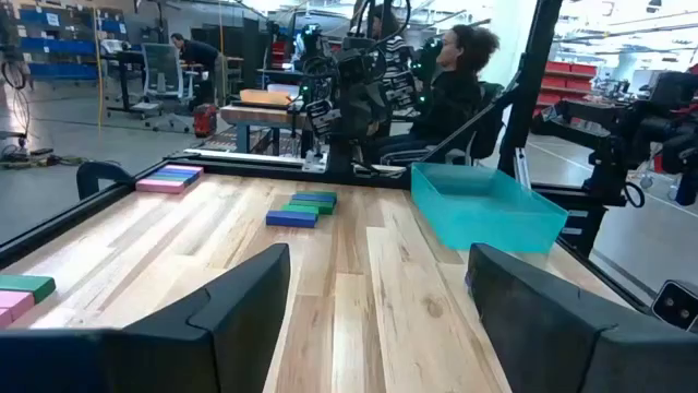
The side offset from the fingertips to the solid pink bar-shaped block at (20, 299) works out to 31 cm left.
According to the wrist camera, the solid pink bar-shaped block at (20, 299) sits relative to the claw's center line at 14 cm down.
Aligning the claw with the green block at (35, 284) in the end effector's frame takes 32 cm left and 14 cm down.
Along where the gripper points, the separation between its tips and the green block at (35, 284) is 19 cm.
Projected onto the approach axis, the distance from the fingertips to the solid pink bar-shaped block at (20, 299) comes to 17 cm.
